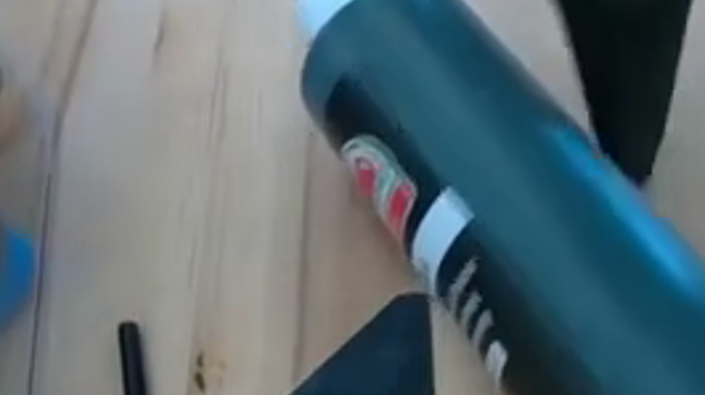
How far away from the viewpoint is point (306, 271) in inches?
9.00

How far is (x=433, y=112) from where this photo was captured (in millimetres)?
192

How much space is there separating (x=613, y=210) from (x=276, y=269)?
0.314 feet

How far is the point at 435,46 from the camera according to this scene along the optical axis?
0.201 metres

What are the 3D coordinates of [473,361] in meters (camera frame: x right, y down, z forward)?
(0.029, 0.039, 0.203)

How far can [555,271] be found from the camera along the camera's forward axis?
164 mm

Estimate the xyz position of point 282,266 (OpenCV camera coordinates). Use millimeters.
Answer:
(-17, 18, 232)

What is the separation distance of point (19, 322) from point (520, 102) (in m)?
0.144

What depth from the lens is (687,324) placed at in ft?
0.498

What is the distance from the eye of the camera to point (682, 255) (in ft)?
0.537

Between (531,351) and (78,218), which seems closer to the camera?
(531,351)

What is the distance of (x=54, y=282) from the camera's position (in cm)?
24.9

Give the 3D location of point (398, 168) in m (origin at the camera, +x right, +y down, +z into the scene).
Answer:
(0.011, -0.007, 0.194)

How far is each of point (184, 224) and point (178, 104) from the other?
4.2 centimetres

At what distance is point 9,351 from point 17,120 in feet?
0.253

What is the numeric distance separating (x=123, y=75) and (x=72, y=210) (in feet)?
0.158

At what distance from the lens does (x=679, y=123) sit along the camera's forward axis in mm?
221

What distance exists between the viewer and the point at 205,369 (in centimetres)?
22.2

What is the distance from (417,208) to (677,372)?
0.221 ft
